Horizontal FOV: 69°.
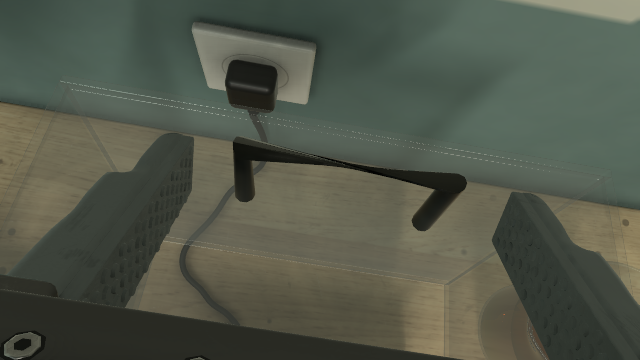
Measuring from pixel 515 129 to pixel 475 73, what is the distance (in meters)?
0.099

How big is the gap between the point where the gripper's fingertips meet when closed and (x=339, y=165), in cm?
0.9

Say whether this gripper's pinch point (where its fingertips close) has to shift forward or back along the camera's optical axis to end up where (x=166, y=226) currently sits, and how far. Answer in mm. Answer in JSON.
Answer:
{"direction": "back", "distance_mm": 23}

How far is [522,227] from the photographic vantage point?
13.9 cm

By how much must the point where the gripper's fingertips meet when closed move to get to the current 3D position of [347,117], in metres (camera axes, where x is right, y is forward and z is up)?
(0.015, 0.274, 0.060)

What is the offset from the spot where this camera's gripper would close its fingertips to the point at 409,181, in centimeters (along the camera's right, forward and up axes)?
(1.9, 0.0, 0.3)

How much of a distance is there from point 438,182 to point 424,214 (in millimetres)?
23

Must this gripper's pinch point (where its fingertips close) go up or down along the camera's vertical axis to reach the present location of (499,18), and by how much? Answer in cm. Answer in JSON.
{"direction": "up", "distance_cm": 9.6}

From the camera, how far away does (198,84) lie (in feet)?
1.334

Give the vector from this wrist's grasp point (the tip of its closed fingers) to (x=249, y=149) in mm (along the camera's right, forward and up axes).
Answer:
(-32, -4, 13)

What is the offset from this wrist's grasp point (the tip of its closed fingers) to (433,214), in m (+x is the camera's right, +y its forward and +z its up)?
(0.031, 0.016, -0.009)

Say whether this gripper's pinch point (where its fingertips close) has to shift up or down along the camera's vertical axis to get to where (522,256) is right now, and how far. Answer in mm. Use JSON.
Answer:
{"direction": "down", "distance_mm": 18}

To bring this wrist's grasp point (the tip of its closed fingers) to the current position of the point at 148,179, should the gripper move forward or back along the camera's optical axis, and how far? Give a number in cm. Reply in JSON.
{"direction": "back", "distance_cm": 3.4}

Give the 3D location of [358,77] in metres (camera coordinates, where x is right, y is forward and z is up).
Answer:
(0.029, 0.356, 0.078)

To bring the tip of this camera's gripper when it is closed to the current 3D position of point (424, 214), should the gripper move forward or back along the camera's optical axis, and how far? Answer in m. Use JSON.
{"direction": "forward", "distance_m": 0.020}

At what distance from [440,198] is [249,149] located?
2.58 inches

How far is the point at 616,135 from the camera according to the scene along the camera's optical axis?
38.5cm

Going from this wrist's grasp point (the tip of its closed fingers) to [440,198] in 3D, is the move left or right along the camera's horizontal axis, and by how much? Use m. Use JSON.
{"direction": "right", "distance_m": 0.031}

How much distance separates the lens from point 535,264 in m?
0.128

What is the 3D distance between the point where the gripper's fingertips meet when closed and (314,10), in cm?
17.3
